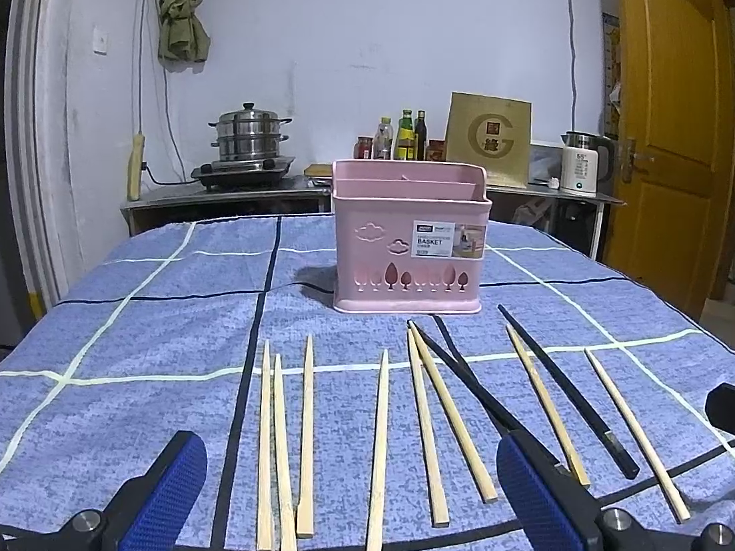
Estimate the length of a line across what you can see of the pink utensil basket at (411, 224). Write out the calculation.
Actual span ≈ 13.9 cm
Edge pixels: (336, 236), (485, 237)
Apparent span = sqrt((485 - 336)^2 + (237 - 236)^2) = 149 px
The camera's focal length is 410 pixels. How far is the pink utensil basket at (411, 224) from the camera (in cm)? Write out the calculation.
Depth = focal length * actual span / apparent span = 410 * 13.9 / 149 = 38.2 cm
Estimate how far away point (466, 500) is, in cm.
19.0
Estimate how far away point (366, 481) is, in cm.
20.4
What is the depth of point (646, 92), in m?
1.14
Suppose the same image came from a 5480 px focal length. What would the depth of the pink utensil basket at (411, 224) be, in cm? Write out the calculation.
Depth = focal length * actual span / apparent span = 5480 * 13.9 / 149 = 511.2 cm
